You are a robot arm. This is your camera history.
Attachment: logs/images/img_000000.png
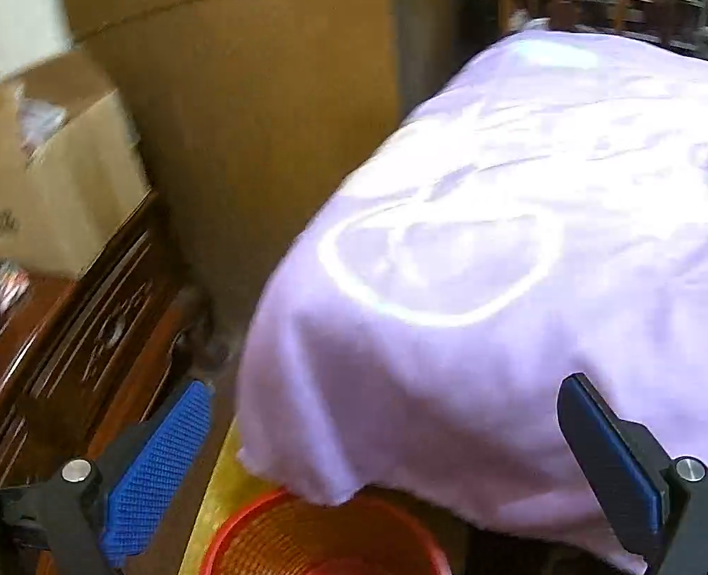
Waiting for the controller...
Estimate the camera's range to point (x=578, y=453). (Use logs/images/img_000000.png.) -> Approximately 9.3 cm
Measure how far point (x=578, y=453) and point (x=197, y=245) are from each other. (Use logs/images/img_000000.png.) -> Approximately 75.7 cm
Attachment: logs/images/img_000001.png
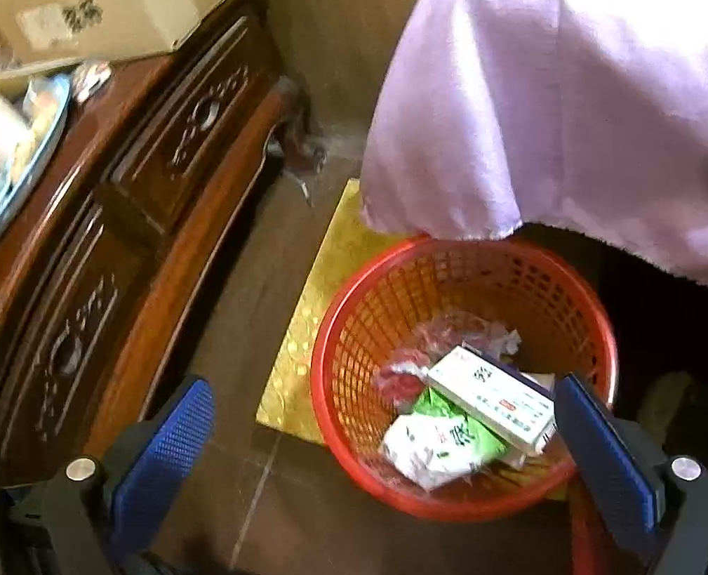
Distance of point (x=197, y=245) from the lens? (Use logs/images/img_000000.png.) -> Approximately 75.7 cm
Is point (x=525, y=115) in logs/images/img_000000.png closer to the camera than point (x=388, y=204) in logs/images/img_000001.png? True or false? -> False
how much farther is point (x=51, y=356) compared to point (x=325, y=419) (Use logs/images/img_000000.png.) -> Approximately 14.4 cm
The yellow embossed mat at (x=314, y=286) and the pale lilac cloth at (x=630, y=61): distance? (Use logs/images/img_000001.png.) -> Approximately 44.0 cm
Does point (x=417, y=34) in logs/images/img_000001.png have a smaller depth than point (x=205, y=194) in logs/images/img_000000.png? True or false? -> True
